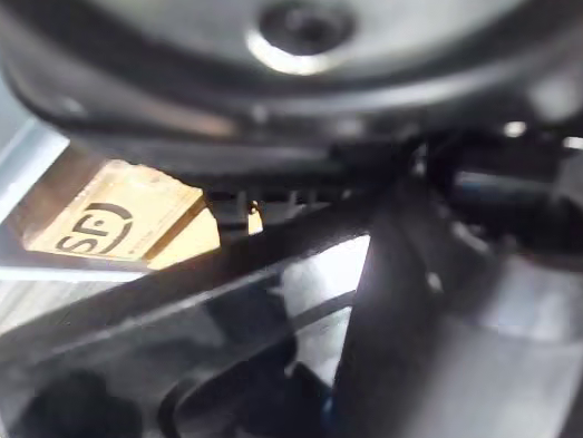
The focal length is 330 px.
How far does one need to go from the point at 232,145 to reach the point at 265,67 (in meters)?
0.014

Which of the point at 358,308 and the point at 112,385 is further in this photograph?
the point at 112,385

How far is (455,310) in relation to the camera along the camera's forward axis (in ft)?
0.130

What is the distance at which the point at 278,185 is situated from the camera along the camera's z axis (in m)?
0.068

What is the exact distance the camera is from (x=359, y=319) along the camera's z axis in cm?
6.0

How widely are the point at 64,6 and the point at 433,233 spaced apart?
5.1 centimetres

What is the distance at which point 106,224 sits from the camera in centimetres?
37.0

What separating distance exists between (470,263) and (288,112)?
3.0 cm

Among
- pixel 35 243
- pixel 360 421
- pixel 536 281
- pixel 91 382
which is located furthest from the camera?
pixel 35 243

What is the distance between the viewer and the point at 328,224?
0.088 m

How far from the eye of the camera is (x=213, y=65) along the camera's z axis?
0.045m

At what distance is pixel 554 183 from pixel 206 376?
0.134m

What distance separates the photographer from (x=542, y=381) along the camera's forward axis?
3.7 centimetres

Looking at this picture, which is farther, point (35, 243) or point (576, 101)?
point (35, 243)

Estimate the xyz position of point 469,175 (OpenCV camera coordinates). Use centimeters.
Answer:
(2.4, -0.6, 4.6)

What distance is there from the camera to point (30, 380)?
0.359 feet

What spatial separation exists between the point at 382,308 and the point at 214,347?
98 millimetres

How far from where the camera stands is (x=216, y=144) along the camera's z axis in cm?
5.4

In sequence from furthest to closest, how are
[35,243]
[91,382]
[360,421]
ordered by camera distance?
1. [35,243]
2. [91,382]
3. [360,421]

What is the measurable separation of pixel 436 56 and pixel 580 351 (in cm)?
3.8

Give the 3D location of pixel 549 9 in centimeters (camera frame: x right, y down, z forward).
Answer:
(2.8, -2.3, 3.8)

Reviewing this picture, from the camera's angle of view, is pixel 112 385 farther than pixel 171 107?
Yes

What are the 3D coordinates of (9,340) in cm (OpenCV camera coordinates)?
(-8.4, 3.6, 9.8)
